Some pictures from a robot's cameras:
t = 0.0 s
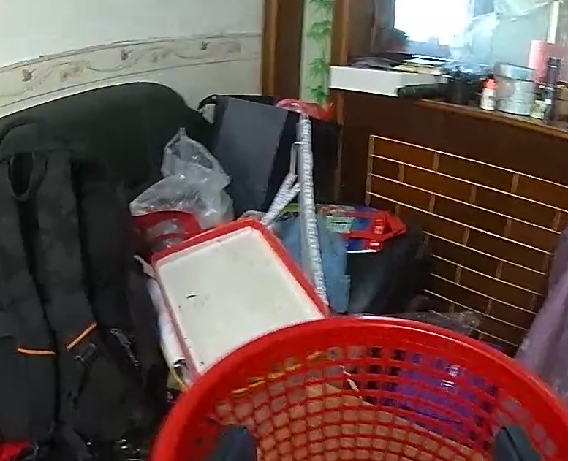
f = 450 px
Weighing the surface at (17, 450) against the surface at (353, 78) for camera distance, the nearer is the surface at (17, 450).
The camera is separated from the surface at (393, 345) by 25 centimetres.
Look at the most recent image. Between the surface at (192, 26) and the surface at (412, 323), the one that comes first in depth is the surface at (412, 323).
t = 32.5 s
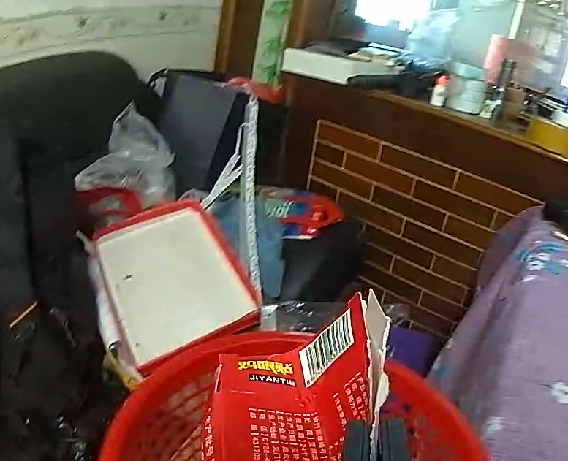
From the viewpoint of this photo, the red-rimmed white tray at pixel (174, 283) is 72 centimetres away.
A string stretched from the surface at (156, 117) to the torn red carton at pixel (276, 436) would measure 101 centimetres.
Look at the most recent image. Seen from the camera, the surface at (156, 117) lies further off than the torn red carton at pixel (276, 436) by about 90 centimetres.
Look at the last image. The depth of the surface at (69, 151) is 93 centimetres.
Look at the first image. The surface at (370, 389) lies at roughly 25 centimetres from the camera.
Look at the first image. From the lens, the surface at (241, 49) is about 151 centimetres away.
